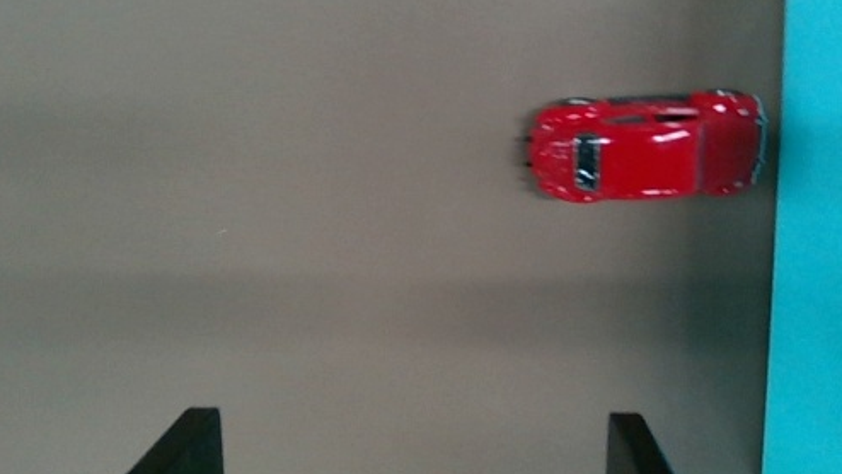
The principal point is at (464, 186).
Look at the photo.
**Estimate the offset from the camera to the glossy red toy car in centimeters, expressed along x right, y down, z forward.**
(10.1, -1.9, 28.7)

